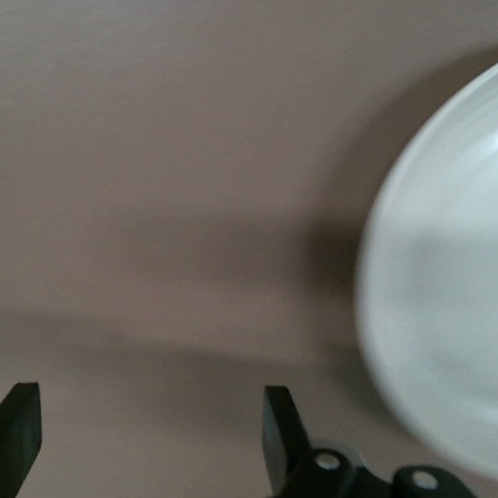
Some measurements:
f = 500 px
Operator: From where this photo was taken, how far away is the beige plate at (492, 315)? Report lengths in cm.
Robot: 22.7 centimeters
Operator: Q: in the gripper's frame, how should the end effector translate to align with the beige plate? Report lengths in cm.
Robot: Right 15.2 centimeters, up 1.1 centimeters
